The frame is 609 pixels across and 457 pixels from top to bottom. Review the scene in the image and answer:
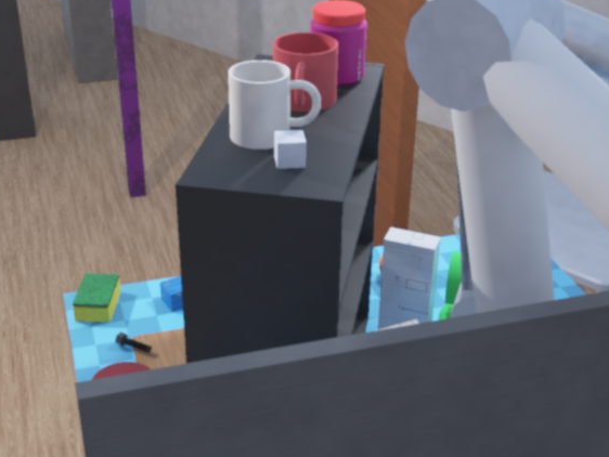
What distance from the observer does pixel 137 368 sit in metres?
1.476

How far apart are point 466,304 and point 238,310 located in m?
0.335

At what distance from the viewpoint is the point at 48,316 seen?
2.821m

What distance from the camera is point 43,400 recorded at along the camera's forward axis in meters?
2.506

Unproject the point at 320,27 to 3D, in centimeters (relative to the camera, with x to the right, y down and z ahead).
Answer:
(2.1, -26.4, 127.6)

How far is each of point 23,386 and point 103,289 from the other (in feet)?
3.542

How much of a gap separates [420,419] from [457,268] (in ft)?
2.194

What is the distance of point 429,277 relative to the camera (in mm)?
1475

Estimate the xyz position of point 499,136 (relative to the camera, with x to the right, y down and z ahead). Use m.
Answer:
(0.181, -0.085, 0.905)

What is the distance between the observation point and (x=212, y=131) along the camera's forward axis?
1.183 meters

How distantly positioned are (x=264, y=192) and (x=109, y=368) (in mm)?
556

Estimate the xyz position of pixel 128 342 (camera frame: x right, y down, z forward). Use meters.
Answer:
(-0.277, 0.180, 1.520)

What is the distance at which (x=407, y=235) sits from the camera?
4.860 ft

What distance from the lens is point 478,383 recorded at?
84.4 cm

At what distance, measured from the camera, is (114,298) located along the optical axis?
1.611 meters

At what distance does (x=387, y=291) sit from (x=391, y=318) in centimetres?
5.0

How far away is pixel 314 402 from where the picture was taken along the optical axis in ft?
2.617
